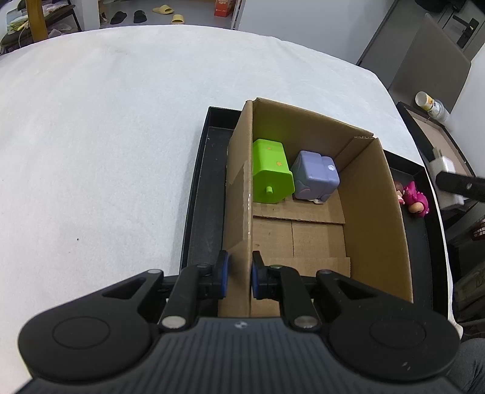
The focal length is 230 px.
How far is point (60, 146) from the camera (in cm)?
24.0
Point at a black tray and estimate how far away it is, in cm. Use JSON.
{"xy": [204, 222], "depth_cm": 23.8}
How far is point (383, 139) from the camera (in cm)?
39.7
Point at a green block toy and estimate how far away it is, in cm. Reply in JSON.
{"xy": [273, 184], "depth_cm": 22.4}
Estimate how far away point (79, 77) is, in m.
0.31
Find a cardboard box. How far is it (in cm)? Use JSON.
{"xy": [354, 234], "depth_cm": 24.3}
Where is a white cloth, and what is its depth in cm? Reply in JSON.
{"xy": [103, 112], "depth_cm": 28.1}
